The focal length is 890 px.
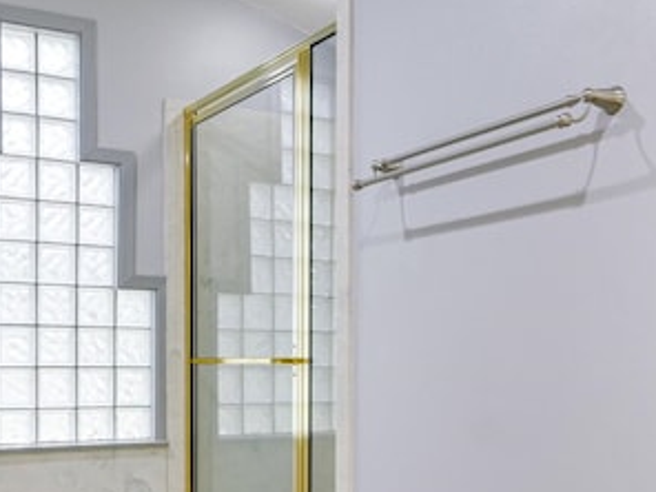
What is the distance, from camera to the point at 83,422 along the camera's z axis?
118 inches

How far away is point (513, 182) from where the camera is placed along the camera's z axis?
72.2 inches

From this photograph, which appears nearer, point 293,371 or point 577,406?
point 577,406

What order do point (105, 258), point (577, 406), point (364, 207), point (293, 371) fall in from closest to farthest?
point (577, 406), point (364, 207), point (293, 371), point (105, 258)

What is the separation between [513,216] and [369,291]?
18.6 inches

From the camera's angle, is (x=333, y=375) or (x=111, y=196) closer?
(x=333, y=375)

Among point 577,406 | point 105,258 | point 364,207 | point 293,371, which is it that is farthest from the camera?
point 105,258

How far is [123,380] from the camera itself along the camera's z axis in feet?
10.1

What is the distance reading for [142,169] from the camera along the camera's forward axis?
10.4 ft

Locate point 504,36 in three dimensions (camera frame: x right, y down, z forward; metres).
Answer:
(0.34, -0.41, 1.89)

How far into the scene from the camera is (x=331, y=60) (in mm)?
2523

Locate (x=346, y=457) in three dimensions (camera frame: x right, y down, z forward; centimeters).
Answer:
(5, 53, 218)

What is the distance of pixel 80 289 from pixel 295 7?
129cm

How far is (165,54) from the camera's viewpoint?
3.28 metres

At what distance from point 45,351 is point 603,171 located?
1985 millimetres

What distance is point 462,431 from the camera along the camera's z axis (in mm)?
1885

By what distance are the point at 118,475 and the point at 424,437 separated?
144 centimetres

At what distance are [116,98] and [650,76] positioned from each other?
2.02m

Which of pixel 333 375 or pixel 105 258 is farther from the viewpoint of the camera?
pixel 105 258

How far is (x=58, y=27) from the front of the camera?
308 centimetres

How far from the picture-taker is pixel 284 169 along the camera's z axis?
2720 millimetres

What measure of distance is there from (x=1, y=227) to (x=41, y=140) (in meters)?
0.34

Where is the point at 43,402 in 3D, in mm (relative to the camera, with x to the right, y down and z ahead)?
(-978, 534, 2913)
